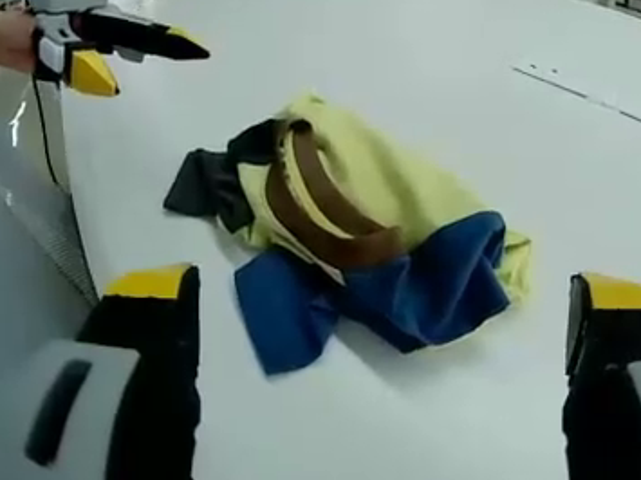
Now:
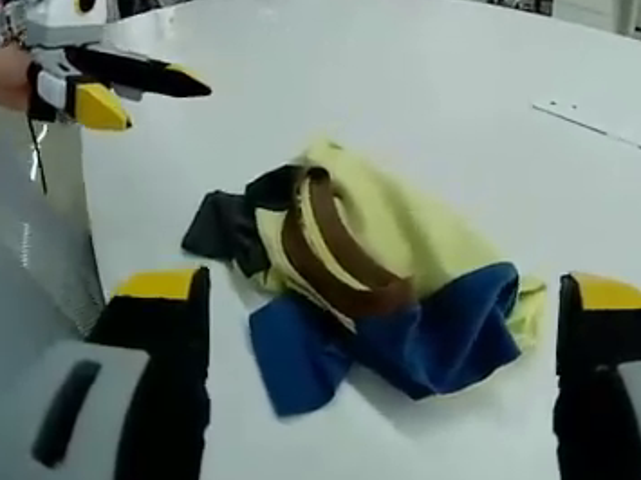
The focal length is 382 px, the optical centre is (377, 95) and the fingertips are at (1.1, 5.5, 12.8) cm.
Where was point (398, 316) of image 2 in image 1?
[385, 267]
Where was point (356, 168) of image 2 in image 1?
[339, 122]
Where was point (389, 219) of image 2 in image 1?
[373, 169]
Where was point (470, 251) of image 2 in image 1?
[456, 201]
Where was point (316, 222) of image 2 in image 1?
[300, 174]
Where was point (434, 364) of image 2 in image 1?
[425, 316]
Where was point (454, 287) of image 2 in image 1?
[440, 237]
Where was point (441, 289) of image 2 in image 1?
[427, 239]
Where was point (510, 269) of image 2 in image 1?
[496, 219]
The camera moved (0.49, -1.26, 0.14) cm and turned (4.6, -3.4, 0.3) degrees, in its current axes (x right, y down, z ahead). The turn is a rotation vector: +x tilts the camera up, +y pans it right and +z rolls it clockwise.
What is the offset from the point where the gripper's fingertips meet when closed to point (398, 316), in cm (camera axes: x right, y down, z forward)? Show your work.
Same point in image 1: (385, 267)
Lens distortion: too large to triangulate
Depth by eye ≈ 18.5 cm
Right of the camera ≈ 1.1 cm
Down from the camera ≈ 12.2 cm
From the fingertips = (right, down, depth) - fingertips = (1.1, 12.2, 18.5) - (1.1, 5.5, 12.8) = (0.0, 6.7, 5.7) cm
Between the fingers? no
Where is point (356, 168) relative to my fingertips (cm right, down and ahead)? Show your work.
Same point in image 1: (339, 122)
Lens distortion: too large to triangulate
Depth by eye ≈ 30.1 cm
Right of the camera ≈ -1.7 cm
Down from the camera ≈ 5.9 cm
From the fingertips = (right, down, depth) - fingertips = (-1.7, 5.9, 30.1) - (1.1, 5.5, 12.8) = (-2.8, 0.4, 17.3) cm
Between the fingers? no
